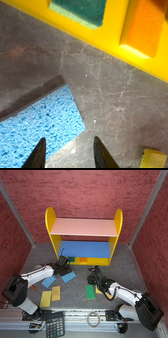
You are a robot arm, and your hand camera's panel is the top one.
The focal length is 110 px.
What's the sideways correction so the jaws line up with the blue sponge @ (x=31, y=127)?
left 4.8 cm
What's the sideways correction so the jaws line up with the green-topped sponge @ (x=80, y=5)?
right 1.4 cm
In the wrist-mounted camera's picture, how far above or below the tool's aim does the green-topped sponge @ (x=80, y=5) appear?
up 10.8 cm
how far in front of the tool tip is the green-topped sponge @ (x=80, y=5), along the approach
9.2 cm
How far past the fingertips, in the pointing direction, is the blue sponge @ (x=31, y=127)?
3.5 cm
